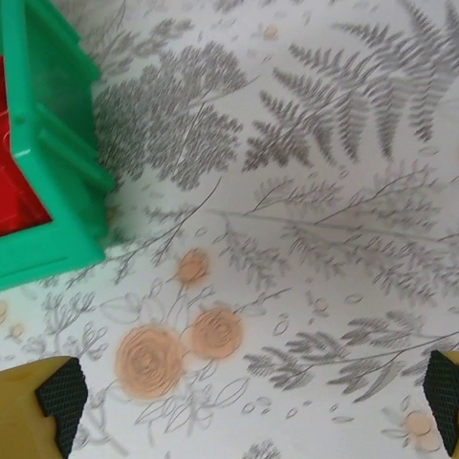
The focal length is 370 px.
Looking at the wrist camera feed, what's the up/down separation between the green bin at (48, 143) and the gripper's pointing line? 35 mm up
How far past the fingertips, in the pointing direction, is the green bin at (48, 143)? approx. 103 mm
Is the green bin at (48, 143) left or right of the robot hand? left
